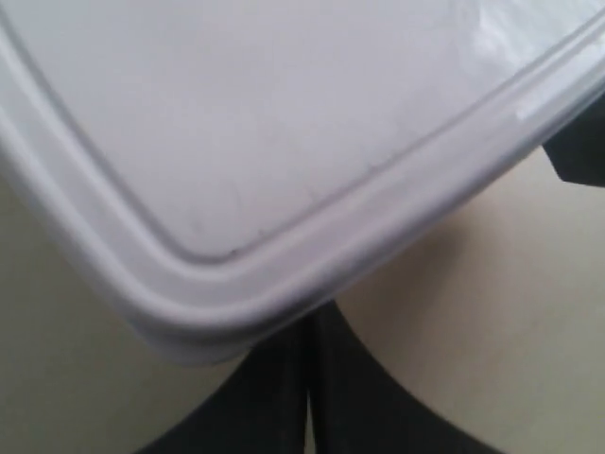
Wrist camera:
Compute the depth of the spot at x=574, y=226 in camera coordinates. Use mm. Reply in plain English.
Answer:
From the viewpoint of this photo, the spot at x=574, y=226 is 177 millimeters away.
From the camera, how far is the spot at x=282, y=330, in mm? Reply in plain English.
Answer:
Measured from the camera, the spot at x=282, y=330 is 94 millimeters away.
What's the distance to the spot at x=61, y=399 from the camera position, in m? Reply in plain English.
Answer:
The spot at x=61, y=399 sits 0.132 meters from the camera.
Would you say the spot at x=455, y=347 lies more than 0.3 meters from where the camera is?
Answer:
No
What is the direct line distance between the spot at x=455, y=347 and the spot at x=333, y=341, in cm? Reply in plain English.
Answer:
The Euclidean distance from the spot at x=455, y=347 to the spot at x=333, y=341 measures 8.3 centimeters.
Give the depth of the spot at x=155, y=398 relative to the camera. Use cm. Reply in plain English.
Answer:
Seen from the camera, the spot at x=155, y=398 lies at a depth of 13.7 centimeters.
